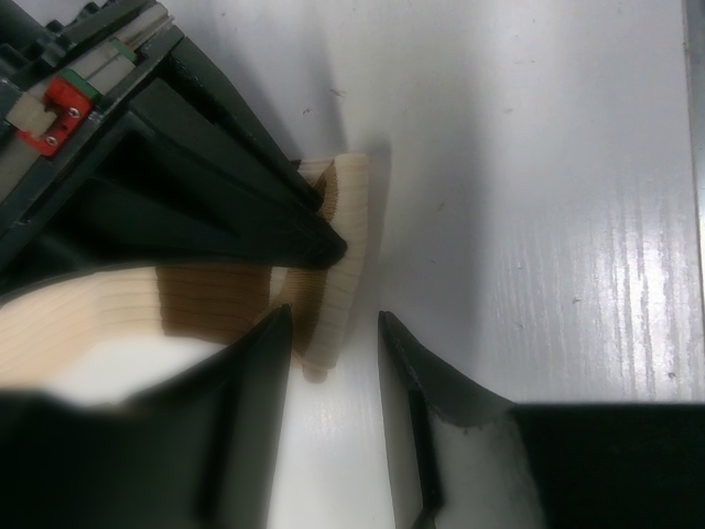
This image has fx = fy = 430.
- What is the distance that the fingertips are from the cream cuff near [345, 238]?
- 28 millimetres, roughly.
